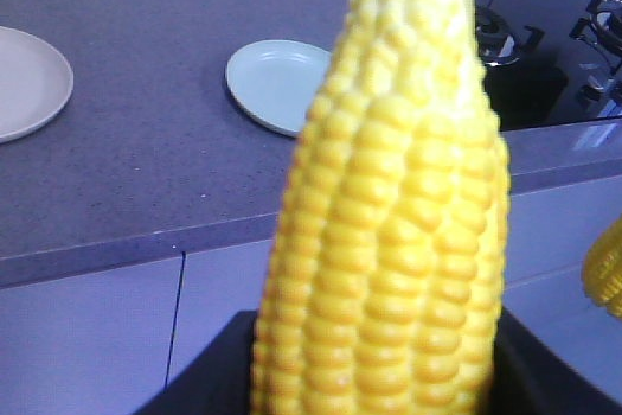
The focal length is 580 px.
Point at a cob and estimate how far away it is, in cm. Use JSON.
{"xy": [372, 371], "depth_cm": 8.9}
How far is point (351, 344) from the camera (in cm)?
8.9
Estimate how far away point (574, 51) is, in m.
1.151
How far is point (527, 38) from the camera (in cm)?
110.8
